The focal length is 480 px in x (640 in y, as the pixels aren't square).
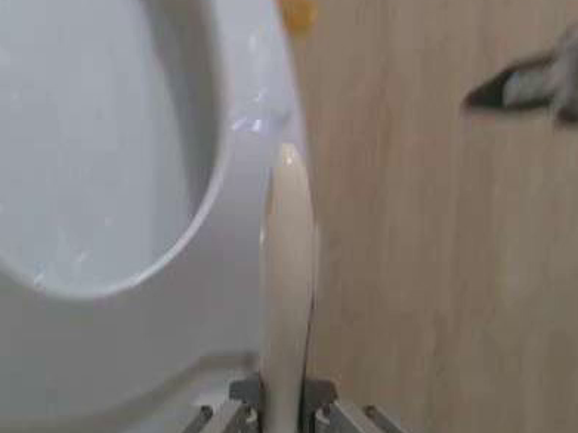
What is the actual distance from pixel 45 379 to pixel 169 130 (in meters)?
0.18

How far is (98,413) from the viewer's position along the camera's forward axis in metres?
0.31

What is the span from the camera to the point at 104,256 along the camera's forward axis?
35.4cm

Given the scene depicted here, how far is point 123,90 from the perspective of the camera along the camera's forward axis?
0.39 metres

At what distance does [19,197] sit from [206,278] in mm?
136

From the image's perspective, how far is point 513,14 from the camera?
2.084 feet

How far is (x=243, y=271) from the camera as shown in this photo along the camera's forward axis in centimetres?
36.3

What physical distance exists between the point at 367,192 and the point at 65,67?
49.9cm

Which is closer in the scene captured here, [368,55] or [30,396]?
[30,396]

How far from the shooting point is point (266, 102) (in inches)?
15.00

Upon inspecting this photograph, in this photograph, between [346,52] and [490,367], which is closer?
[490,367]

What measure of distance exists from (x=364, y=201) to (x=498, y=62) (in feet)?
0.78

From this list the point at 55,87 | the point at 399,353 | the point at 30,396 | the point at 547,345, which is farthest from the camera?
the point at 399,353

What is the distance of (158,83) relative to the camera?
40.7 cm

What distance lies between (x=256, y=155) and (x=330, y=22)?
0.55 meters

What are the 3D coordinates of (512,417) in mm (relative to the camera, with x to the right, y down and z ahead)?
(264, 180, 574)

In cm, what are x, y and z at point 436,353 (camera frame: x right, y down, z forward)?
(19.7, 13.9, 65.0)

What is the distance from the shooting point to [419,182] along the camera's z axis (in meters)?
0.70

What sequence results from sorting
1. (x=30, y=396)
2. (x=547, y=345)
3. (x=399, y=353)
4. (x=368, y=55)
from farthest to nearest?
1. (x=368, y=55)
2. (x=399, y=353)
3. (x=547, y=345)
4. (x=30, y=396)

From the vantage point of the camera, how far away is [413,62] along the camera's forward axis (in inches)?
28.85

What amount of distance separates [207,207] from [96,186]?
0.318ft

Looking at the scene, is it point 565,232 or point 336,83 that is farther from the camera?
point 336,83

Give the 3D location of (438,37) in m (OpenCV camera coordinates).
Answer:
(0.213, -0.192, 0.708)
